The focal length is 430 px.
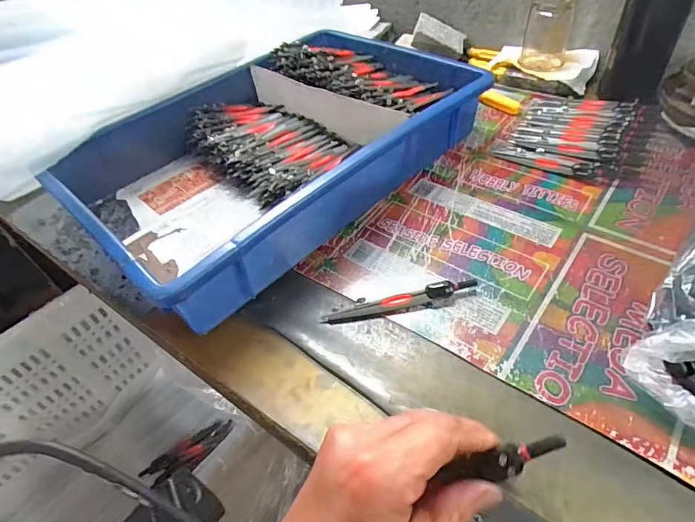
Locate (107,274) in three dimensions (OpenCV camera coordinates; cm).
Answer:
(-23.3, 1.3, 41.3)

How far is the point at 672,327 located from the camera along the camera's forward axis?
273mm

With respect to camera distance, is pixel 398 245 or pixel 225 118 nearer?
pixel 398 245

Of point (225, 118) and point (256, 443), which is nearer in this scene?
point (256, 443)

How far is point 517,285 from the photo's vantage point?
0.36m

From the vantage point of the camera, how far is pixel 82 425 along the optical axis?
64.6 centimetres

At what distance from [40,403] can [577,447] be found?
0.66 meters

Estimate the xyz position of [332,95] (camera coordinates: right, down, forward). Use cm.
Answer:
(-1.7, -18.2, 46.8)

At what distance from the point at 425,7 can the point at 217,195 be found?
1.549 feet

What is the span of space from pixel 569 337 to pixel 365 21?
23.57 inches

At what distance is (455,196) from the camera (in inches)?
17.60

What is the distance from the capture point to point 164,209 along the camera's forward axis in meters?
0.47

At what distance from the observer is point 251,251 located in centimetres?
33.2

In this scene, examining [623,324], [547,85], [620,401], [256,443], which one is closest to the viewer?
[620,401]

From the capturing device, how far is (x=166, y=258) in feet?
1.36

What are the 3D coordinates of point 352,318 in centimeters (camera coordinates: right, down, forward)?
(0.4, 4.8, 35.5)

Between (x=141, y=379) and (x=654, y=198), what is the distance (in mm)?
744

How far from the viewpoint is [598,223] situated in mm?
402

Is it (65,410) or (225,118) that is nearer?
(225,118)

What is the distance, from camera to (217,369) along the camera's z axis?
333 millimetres

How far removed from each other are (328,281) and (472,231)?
0.15 m

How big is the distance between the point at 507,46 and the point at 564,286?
1.415 ft

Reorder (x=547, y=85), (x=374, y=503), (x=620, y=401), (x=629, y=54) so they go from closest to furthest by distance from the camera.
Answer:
(x=374, y=503), (x=620, y=401), (x=629, y=54), (x=547, y=85)
